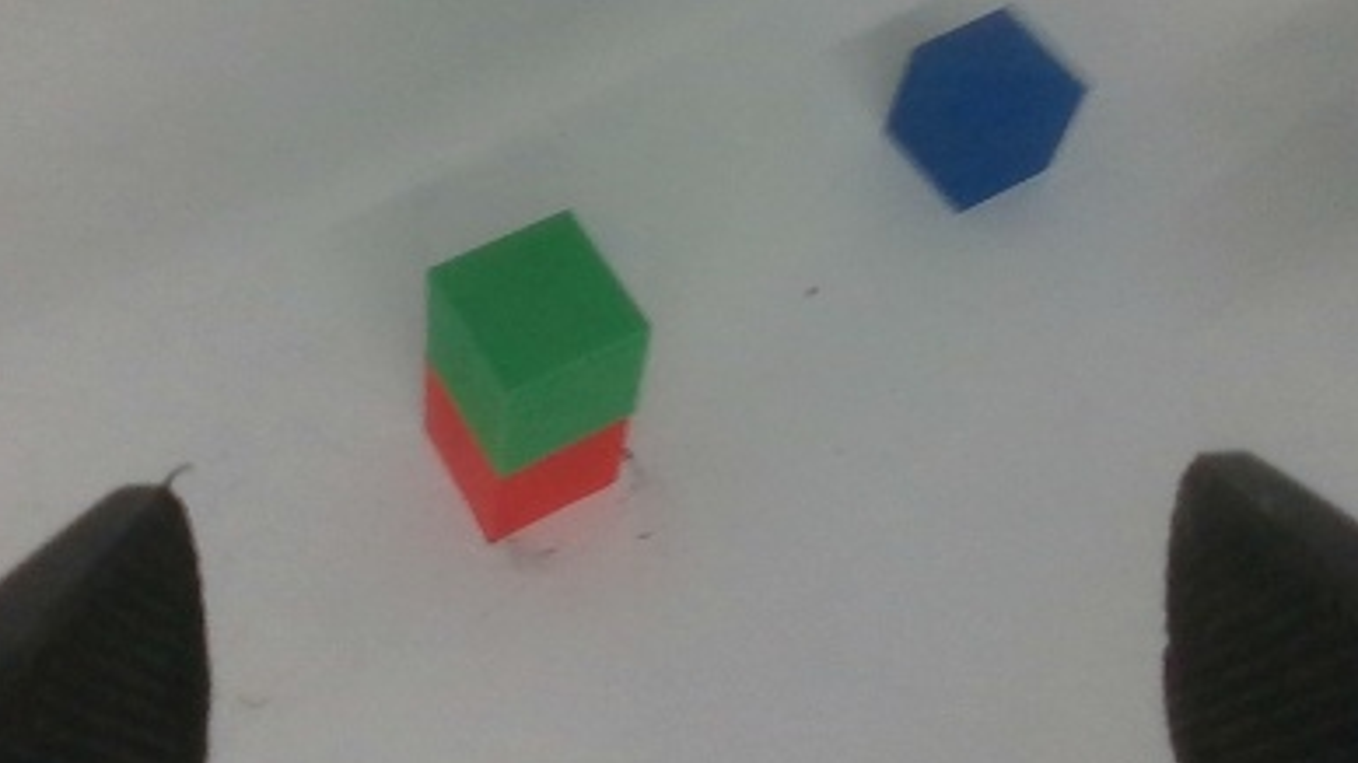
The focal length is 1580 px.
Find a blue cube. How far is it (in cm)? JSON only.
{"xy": [988, 89], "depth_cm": 60.7}
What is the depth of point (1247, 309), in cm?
60.3
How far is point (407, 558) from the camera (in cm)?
52.4
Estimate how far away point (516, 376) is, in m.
0.455
